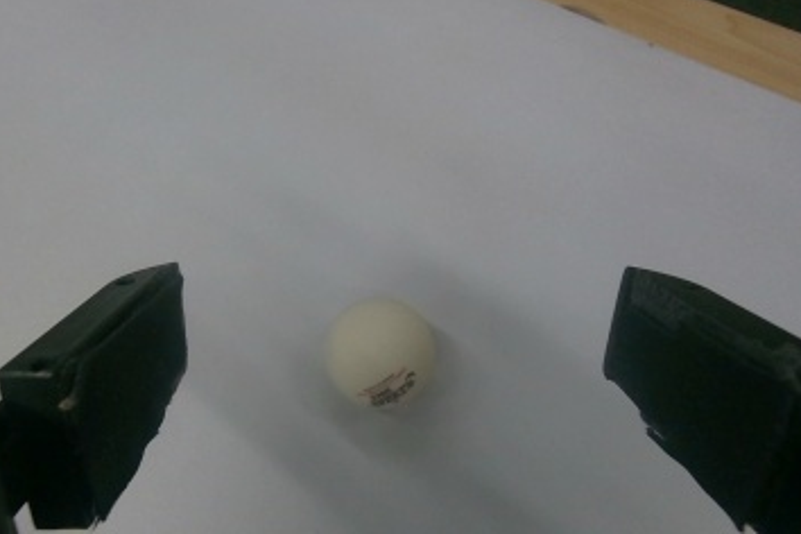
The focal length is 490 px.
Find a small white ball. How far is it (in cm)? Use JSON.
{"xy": [381, 354], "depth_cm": 16.5}
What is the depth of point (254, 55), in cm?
28.4
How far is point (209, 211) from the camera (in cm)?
23.3
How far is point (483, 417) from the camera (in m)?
0.190
